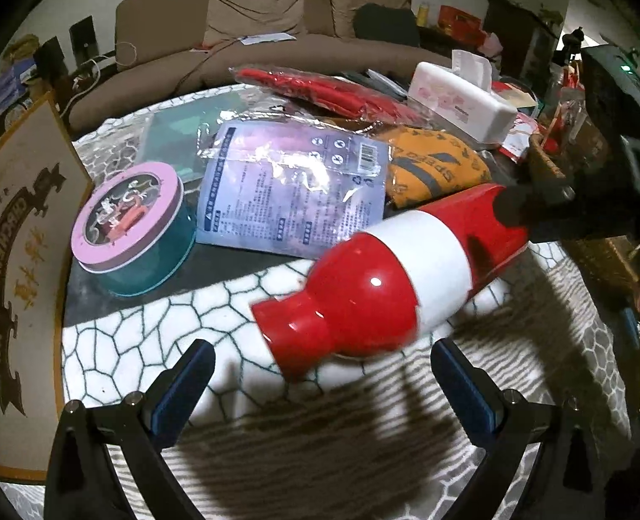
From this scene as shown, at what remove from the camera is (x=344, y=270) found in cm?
11.8

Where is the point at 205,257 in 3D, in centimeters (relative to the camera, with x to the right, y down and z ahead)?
(-8.9, -0.3, 18.8)

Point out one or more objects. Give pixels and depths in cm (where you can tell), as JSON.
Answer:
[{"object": "counter", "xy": [568, 306]}, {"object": "brown sofa", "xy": [257, 49], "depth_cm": 67.5}, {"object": "framed board", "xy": [26, 255]}]

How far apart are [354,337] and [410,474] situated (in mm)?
101

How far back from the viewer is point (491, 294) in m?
0.184

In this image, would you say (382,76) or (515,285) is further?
(382,76)

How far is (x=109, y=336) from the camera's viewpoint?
5.60 inches

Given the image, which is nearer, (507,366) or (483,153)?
(507,366)

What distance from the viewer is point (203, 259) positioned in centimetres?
18.7

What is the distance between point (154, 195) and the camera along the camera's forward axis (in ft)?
0.524

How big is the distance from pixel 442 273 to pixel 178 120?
40.4 centimetres

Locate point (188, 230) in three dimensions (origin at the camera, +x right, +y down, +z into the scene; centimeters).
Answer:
(-10.3, -2.3, 18.5)

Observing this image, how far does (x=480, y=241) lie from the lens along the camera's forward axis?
0.129 meters

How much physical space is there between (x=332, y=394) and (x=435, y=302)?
8.1 cm

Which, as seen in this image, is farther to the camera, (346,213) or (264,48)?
(264,48)

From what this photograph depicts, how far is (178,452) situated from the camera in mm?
108

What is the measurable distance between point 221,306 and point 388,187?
0.544 feet

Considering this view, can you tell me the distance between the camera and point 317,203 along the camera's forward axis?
0.188 meters
